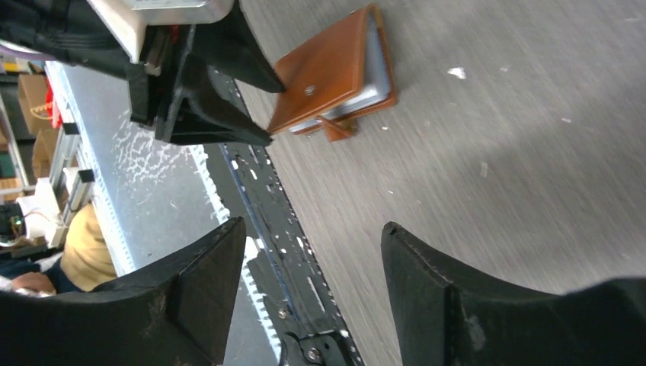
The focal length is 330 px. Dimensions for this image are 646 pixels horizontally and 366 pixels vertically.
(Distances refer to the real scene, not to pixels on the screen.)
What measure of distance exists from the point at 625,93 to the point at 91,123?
794mm

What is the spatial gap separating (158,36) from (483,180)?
20.8cm

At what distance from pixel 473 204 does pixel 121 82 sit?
22.13 inches

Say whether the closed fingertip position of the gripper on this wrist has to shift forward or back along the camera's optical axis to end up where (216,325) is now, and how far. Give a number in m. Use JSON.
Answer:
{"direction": "back", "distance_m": 0.042}

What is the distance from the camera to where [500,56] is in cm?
19.5

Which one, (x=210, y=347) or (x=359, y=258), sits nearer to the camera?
(x=210, y=347)

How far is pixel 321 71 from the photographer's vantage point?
0.786 feet

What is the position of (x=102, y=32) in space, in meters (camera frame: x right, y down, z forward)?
(-0.113, -0.081, 0.170)

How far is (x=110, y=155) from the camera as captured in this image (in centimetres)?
62.0

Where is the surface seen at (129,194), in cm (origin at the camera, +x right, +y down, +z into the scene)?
(-34.0, 1.2, 58.8)

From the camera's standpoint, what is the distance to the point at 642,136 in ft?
0.534

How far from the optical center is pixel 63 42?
170 mm

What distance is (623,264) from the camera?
6.92 inches

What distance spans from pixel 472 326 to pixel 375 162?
20.6 cm

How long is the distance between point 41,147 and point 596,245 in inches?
150.73

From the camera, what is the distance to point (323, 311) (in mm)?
329

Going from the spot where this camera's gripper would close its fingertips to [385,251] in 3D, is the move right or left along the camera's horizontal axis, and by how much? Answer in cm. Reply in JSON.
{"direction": "right", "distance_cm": 3.1}

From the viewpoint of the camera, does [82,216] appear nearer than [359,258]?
No

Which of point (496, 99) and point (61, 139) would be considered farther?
point (61, 139)

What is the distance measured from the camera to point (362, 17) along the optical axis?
0.733ft

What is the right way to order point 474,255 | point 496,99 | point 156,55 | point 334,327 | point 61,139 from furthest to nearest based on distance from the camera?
point 61,139
point 334,327
point 474,255
point 496,99
point 156,55

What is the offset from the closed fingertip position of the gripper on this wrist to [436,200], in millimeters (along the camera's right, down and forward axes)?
(87, -8, 87)

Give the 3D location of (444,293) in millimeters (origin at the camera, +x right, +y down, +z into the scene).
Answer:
(29, 25, 75)

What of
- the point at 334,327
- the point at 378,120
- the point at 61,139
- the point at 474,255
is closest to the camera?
the point at 474,255

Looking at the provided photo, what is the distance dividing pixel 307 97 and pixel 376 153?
0.227 ft

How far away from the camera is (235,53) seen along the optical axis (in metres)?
0.232

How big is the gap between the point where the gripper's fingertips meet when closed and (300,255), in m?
0.194
